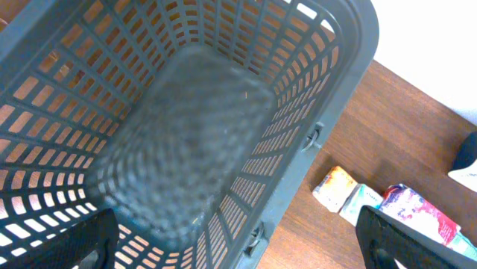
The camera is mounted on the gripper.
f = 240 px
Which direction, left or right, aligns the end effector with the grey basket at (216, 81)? For the grey basket at (216, 81), it's left.
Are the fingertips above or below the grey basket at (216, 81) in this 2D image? In the 2D image, the fingertips are below the grey basket at (216, 81).
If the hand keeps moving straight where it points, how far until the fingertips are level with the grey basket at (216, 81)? 40.9 cm.
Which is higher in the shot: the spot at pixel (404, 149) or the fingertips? The spot at pixel (404, 149) is higher in the shot.
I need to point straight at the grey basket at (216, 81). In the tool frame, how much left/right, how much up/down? The gripper should go 4.5 cm to the left and 4.4 cm down.
